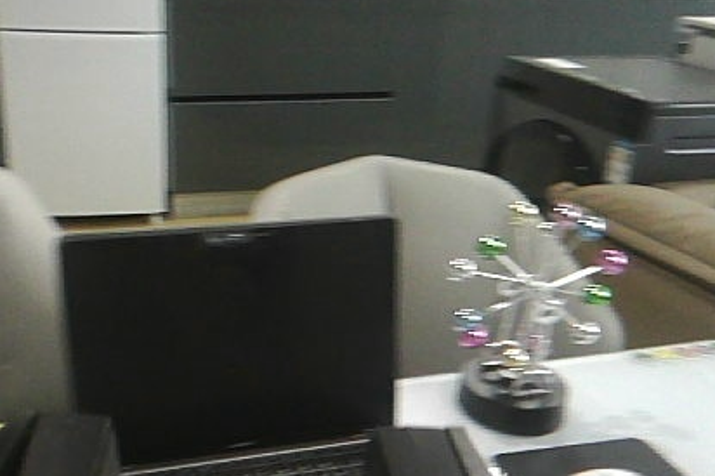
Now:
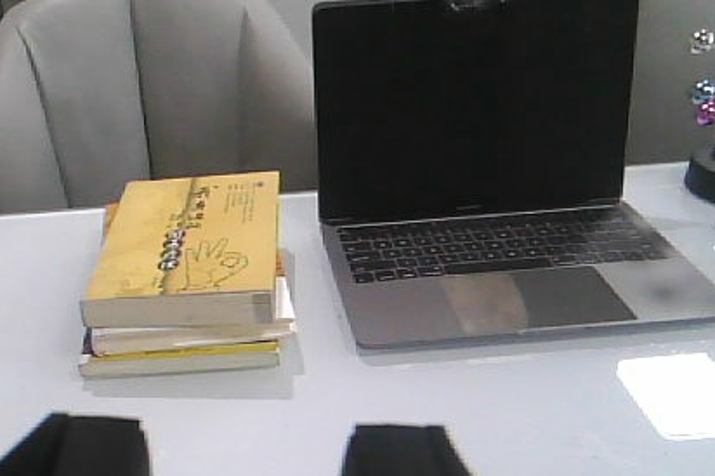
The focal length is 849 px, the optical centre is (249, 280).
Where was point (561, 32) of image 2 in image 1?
[326, 264]
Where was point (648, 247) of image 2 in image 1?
out of view
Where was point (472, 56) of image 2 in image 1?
[238, 289]
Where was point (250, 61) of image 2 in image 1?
[6, 255]
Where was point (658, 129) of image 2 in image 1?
[427, 323]
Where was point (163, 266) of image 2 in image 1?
out of view
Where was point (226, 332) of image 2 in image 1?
out of view
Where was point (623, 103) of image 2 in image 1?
[392, 332]
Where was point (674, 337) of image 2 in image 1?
out of view
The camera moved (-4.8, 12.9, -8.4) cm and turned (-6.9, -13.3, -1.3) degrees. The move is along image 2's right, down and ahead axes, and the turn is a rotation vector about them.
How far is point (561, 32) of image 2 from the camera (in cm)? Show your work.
In image 1: (326, 264)
Lens distortion: small
Without the rotation = (326, 264) rotated by (6.9, 13.3, 1.3) degrees = (536, 161)
Shift in y = 161 − 32 = 129 px
Pixels from centre = 161 − 280 = -119 px
Depth = (focal length × move down − pixels from centre × move ahead) / shift = (849 × 12.9 − (-119) × (-8.4)) / 129 = (10952.1 − 999.6) / 129 = 9952.5 / 129 = 77.2 cm
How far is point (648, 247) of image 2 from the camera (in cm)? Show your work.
In image 1: out of view, so can't triangulate
Depth ≈ 76.1 cm
